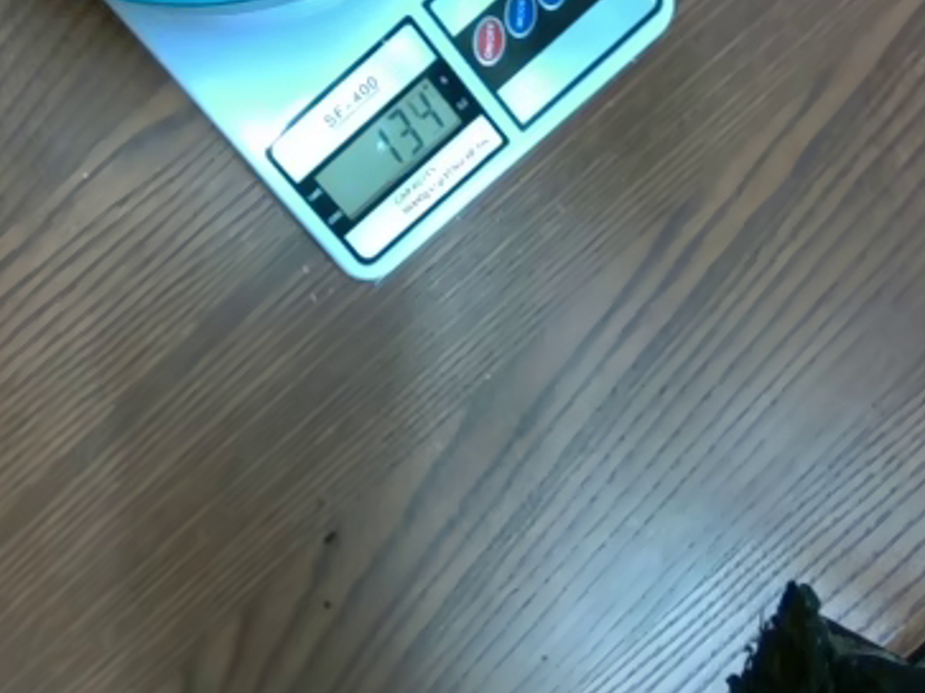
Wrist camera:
The side offset from the fingertips to the scale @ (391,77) works out to 0.4cm right.
The fingertips would draw level with the scale after a forward move of 22.6cm.
Viewed through the wrist-mounted camera, the scale is displaced vertically from the gripper's boresight by 3.3cm up.
